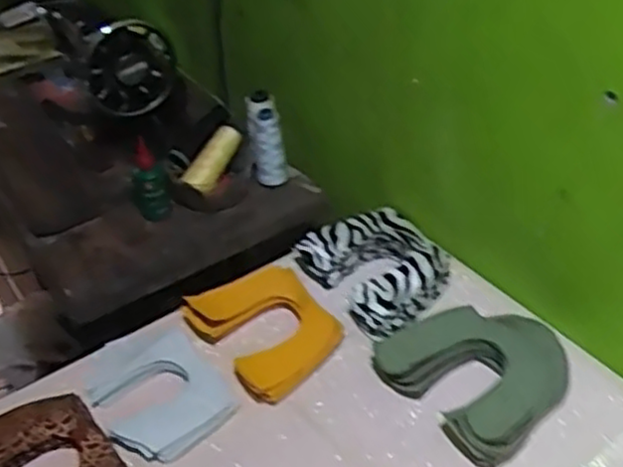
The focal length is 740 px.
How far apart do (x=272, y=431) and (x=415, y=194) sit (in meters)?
0.361

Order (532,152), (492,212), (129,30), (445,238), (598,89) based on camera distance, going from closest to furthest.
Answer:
(598,89) < (532,152) < (492,212) < (445,238) < (129,30)

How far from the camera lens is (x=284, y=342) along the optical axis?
807 mm

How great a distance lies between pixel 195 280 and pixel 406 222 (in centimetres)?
29.4

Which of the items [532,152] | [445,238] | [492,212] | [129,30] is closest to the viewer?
[532,152]

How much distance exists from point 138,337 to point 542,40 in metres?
0.534

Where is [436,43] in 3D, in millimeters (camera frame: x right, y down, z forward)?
(141, -214, 828)

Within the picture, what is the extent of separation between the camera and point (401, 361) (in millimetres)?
758

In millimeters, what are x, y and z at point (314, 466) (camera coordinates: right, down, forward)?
(3, 225, 713)

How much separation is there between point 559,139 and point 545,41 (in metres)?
0.093

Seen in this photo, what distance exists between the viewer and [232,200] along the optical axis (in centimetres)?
106.6

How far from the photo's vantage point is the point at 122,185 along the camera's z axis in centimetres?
107.2

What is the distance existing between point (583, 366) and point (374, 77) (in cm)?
45.0

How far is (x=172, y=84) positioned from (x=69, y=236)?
0.269 m

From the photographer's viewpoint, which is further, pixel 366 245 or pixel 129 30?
pixel 129 30

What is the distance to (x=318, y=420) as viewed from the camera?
0.757 meters

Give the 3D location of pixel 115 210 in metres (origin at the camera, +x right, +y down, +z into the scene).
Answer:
(-0.277, -0.033, 1.049)

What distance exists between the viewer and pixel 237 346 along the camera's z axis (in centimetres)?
82.9

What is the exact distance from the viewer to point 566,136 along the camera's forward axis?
0.690 m

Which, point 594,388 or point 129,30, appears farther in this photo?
point 129,30

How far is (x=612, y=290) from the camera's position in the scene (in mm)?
731

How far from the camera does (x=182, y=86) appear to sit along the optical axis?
114.6 cm

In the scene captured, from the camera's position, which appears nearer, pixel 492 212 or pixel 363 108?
pixel 492 212
